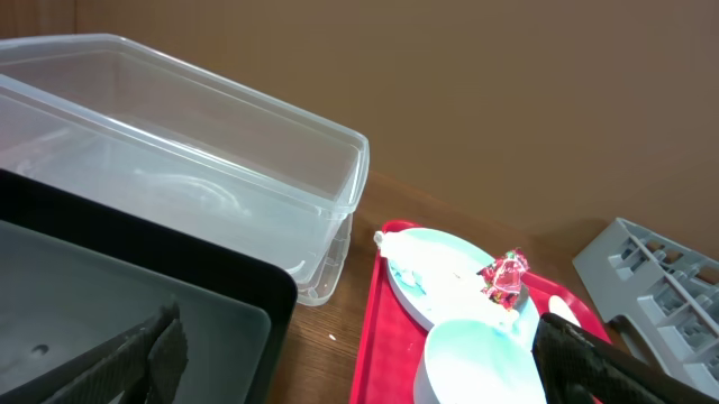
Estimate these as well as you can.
Q: After going 20 cm forward, am I still short of the black tray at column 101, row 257? Write 1 for yes and 0 for no.
A: 0
Q: For the black tray, what's the left/right correction for the gripper (cm)?
A: 20.0 cm left
